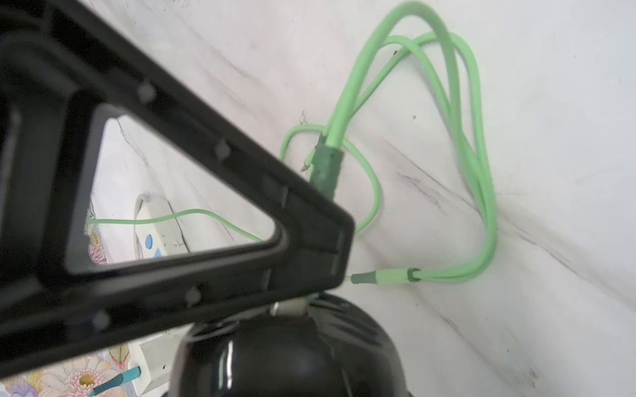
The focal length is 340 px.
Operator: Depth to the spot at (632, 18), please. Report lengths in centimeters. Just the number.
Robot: 13.5
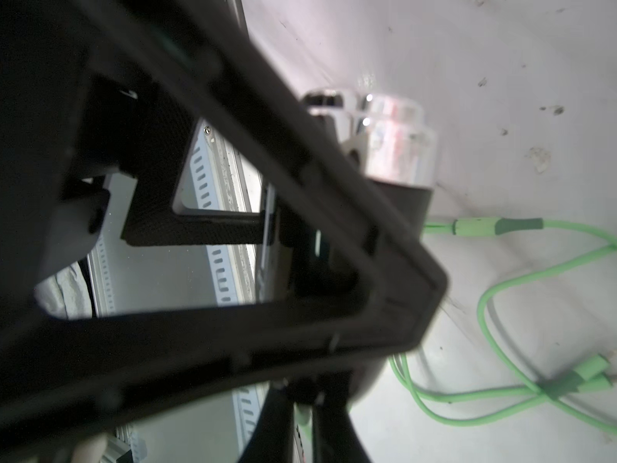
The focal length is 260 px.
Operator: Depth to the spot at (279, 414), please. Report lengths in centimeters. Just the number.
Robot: 6.8
